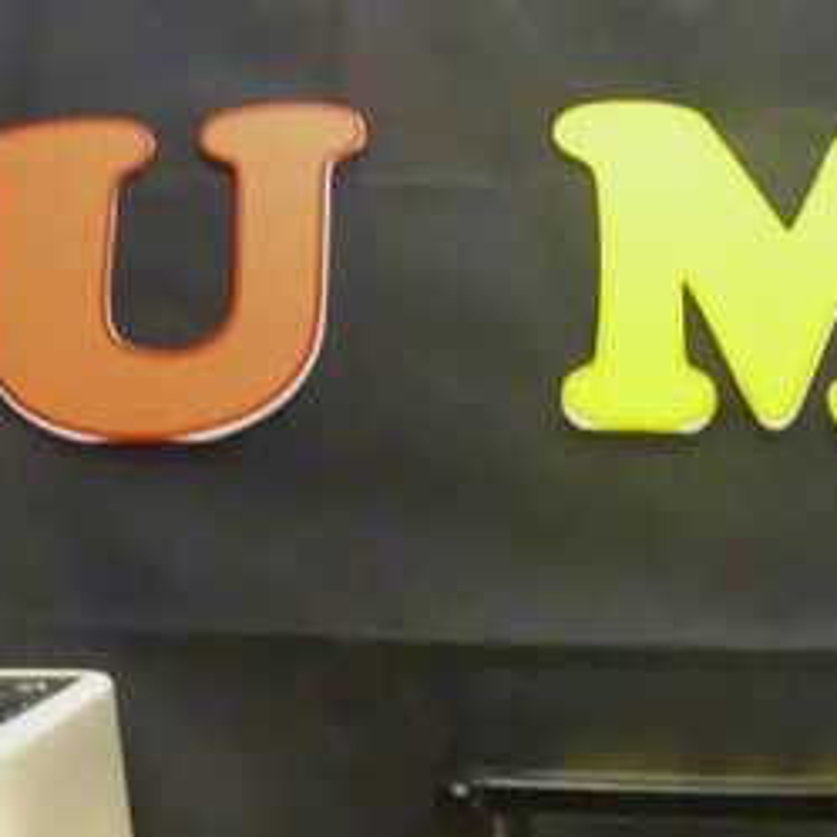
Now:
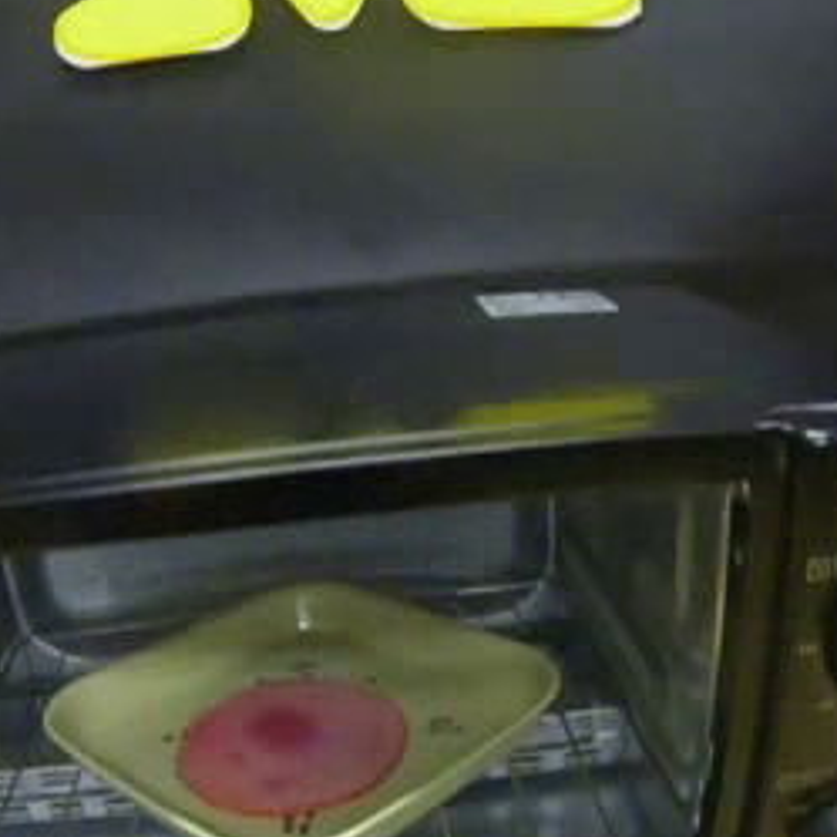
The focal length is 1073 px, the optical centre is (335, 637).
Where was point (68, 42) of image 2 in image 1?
[573, 403]
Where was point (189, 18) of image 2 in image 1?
[668, 399]
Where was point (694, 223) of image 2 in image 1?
out of view
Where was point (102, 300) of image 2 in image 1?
[571, 620]
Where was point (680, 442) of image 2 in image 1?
out of view
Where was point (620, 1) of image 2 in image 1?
out of view
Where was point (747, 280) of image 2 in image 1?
out of view
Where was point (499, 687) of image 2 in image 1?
out of view
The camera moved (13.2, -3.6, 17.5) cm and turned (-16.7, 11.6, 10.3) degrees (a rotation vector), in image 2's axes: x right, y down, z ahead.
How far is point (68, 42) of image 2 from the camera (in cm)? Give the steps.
Match in image 1: (573, 403)
Lens distortion: too large to triangulate
Depth by eye: about 53.6 cm
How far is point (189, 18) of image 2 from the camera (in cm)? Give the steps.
Match in image 1: (668, 399)
Lens distortion: too large to triangulate
Depth by eye: about 54.2 cm
